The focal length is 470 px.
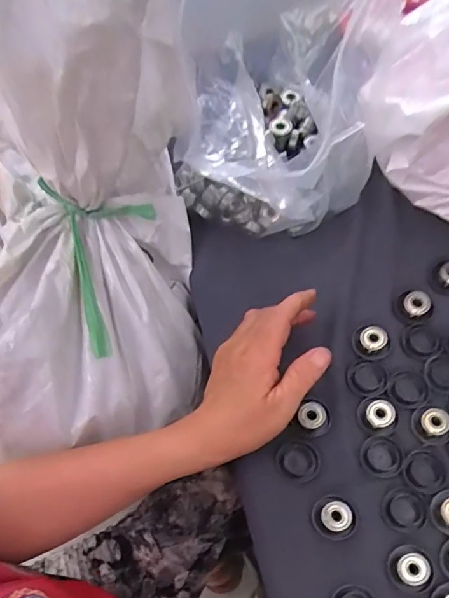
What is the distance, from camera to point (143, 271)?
1.382 feet

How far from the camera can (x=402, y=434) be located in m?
0.368

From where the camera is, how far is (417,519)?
1.087 ft

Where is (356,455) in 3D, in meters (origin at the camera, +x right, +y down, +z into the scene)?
(0.106, 0.128, 0.361)

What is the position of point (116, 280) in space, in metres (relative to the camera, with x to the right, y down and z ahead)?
(-0.091, -0.011, 0.397)

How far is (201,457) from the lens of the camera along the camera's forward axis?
0.333m

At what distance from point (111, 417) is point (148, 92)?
277 millimetres

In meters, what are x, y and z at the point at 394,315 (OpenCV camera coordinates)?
(0.149, 0.020, 0.426)

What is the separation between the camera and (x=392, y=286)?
1.439ft

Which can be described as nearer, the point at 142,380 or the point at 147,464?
the point at 147,464

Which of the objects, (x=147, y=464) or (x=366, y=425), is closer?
(x=147, y=464)

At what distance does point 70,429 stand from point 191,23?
13.10 inches

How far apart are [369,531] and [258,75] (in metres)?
0.460

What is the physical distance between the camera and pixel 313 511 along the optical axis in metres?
0.334

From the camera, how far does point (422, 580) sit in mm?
304

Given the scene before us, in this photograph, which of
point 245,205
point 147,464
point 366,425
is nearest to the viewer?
point 147,464

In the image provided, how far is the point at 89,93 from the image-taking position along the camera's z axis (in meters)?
0.324

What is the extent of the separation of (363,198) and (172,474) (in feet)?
1.013

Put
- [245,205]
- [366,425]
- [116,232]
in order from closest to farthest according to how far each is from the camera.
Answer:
[366,425] → [116,232] → [245,205]

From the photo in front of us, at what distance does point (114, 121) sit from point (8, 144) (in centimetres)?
17.4

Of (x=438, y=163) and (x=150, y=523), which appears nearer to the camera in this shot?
(x=150, y=523)

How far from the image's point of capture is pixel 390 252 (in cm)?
45.3

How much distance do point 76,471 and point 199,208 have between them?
0.880 ft
